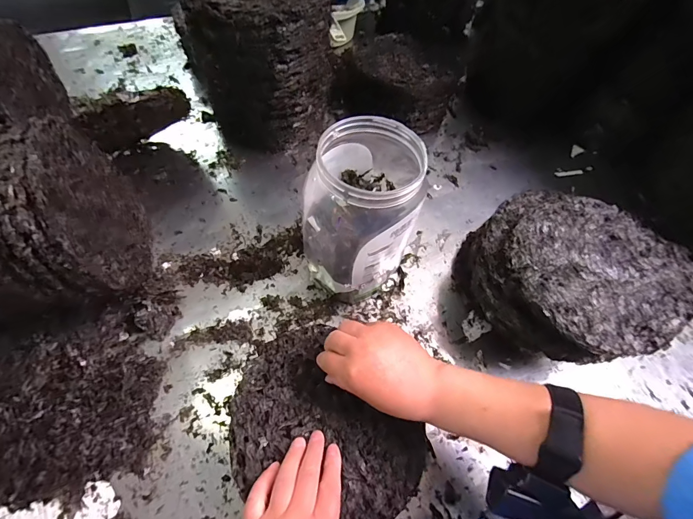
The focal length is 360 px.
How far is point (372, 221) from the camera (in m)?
0.377
